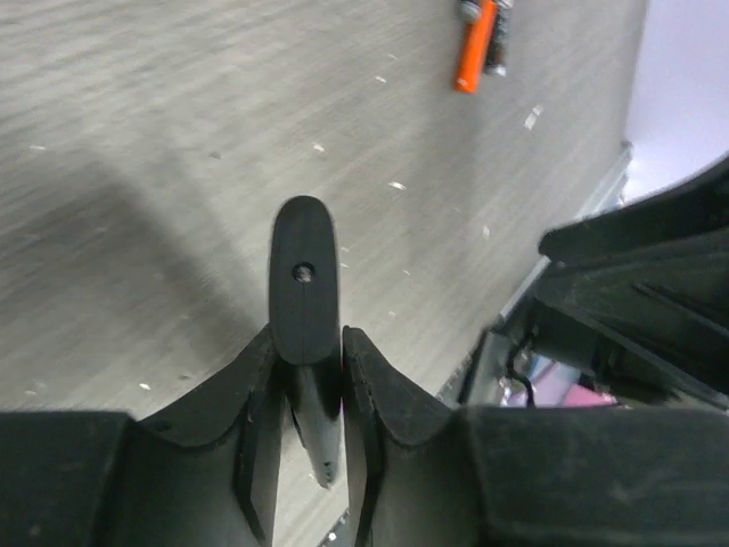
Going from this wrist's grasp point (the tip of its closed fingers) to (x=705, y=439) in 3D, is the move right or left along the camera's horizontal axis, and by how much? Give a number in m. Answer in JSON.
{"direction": "right", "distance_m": 0.040}

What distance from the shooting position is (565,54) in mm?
370

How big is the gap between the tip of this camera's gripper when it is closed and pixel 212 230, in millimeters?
47

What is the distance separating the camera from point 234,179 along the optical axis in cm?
15.8

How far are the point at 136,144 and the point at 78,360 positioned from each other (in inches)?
2.45

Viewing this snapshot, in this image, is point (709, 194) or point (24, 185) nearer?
point (24, 185)

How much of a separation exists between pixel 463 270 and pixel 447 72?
0.130 m

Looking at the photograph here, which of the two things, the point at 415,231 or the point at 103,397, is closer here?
the point at 103,397

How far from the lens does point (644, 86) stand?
22.89 inches

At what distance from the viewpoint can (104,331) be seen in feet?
0.440

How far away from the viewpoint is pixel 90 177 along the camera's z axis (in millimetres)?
120

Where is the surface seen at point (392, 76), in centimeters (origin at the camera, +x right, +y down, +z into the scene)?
(1.1, -8.4, 21.1)

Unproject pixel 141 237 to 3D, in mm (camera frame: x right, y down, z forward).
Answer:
(-64, -10, 136)

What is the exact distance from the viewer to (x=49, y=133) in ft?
0.359

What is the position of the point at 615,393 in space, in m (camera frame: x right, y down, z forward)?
(0.191, 0.092, 0.394)

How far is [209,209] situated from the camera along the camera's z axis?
0.153 meters

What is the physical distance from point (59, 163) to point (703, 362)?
0.774ft

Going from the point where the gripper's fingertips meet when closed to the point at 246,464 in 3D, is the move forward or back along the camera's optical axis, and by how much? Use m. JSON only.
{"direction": "back", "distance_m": 0.057}

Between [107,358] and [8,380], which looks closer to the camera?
[8,380]

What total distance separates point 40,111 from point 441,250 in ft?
0.734

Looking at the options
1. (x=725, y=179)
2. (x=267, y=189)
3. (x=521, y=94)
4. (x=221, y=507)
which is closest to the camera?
(x=221, y=507)

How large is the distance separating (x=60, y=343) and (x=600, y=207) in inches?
23.25

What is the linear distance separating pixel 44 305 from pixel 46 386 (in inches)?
0.92

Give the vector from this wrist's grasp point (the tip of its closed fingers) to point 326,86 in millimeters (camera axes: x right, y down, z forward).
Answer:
(3, -88, 32)

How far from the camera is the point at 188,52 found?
5.24 inches

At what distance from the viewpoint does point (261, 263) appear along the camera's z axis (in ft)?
0.584

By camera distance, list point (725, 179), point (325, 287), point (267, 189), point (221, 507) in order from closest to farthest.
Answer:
point (221, 507) < point (325, 287) < point (267, 189) < point (725, 179)
